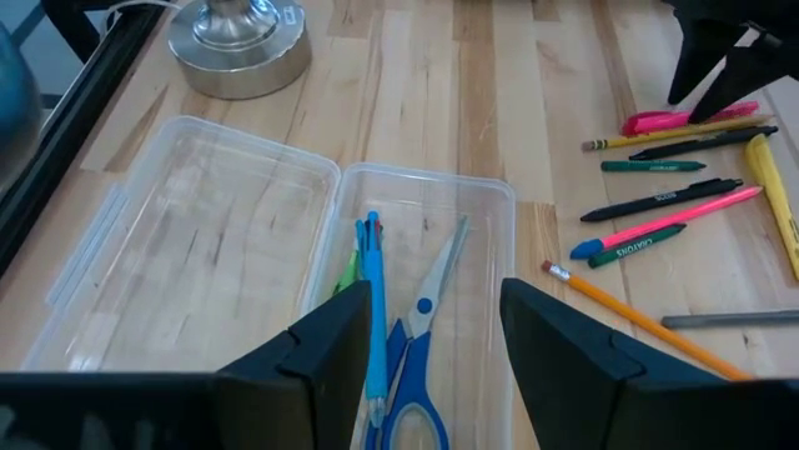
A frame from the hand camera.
**Question:** In the camera's view, which way would the blue pen at pixel (367, 229) need to slide to line up with the black pen at pixel (714, 186): left or right? Format: JSON
**Answer:** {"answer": "right"}

**Question:** Should I advise someone starting from the black pen at pixel (714, 186) to search to the right in the image for the blue pen at pixel (367, 229)? Format: JSON
**Answer:** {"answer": "no"}

